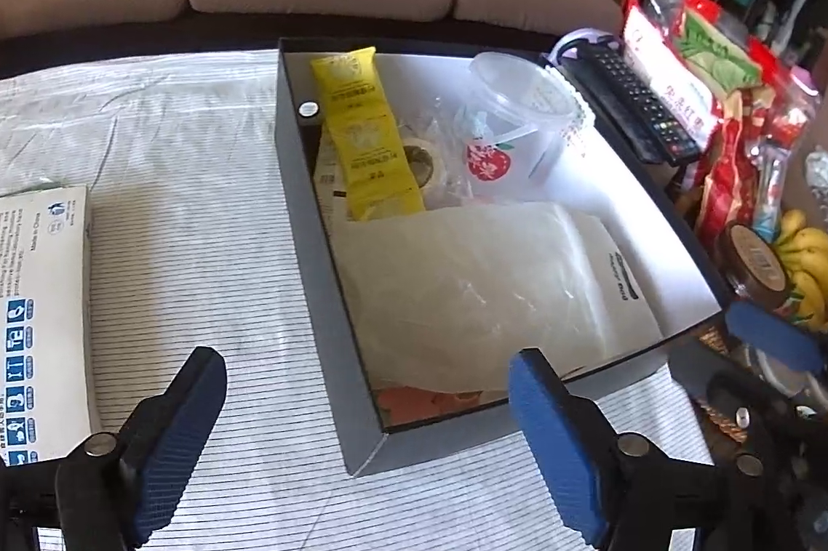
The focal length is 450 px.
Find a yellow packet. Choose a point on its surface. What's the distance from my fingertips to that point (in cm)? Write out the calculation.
Where the fingertips would meet: at (364, 351), depth: about 13.1 cm
Yellow packet: at (369, 130), depth: about 38.8 cm
Ahead = object depth - fingertip depth = 38.8 - 13.1 = 25.7 cm
Right of the fingertips: about 0.4 cm
Down from the fingertips: about -12.6 cm
Straight-line distance = sqrt(ahead^2 + right^2 + down^2) = sqrt(25.7^2 + 0.4^2 + (-12.6)^2) = 28.6 cm
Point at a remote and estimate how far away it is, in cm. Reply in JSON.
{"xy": [631, 101], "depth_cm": 39.2}
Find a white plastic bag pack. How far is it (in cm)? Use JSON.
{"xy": [479, 304], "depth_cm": 26.0}
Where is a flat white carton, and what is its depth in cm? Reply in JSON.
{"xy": [13, 319], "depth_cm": 24.5}
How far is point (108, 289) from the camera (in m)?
0.310
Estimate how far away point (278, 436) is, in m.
0.267
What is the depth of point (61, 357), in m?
0.243
